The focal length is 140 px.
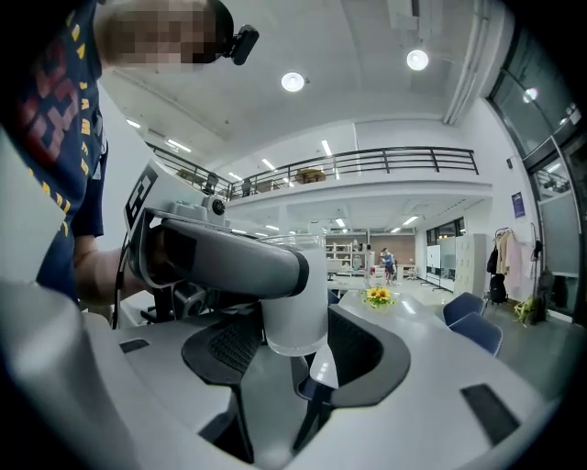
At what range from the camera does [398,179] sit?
240.0 centimetres

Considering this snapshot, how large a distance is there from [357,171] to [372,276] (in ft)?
13.66

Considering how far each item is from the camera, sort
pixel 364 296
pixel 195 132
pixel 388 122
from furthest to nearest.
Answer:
1. pixel 195 132
2. pixel 388 122
3. pixel 364 296

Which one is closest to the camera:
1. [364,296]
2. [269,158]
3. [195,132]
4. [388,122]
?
[364,296]

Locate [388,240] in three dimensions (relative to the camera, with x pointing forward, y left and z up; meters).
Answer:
(6.752, -5.179, -0.163)

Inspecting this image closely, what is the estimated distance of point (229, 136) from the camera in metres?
4.42

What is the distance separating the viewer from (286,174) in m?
4.12

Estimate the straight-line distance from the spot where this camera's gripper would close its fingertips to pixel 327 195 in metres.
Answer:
3.29

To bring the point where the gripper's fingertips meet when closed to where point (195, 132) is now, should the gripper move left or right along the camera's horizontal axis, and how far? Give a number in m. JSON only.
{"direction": "left", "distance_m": 4.019}

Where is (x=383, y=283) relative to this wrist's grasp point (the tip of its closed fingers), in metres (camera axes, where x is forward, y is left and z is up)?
(4.672, -3.558, -1.773)

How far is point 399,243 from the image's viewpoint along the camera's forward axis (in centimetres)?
647.2

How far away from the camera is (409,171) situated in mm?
2387

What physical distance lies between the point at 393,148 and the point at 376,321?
3874mm

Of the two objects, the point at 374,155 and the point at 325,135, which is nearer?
the point at 374,155

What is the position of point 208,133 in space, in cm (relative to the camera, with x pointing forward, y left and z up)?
(427.6, 343.7, 416.9)

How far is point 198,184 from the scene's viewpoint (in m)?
4.00

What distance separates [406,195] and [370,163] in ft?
3.87

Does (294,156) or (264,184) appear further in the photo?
(294,156)

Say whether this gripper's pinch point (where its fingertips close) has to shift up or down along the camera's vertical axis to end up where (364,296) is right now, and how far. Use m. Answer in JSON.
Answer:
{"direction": "down", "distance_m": 0.371}

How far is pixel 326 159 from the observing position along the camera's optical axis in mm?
3438

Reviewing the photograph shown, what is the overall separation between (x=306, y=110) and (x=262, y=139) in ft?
6.15

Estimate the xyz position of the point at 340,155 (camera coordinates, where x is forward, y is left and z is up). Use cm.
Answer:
(321.9, -122.0, 213.4)

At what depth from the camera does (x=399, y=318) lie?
643 millimetres

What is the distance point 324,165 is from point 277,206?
1779 millimetres

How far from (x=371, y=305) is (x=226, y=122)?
247.27 inches

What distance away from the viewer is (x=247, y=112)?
139.44 inches
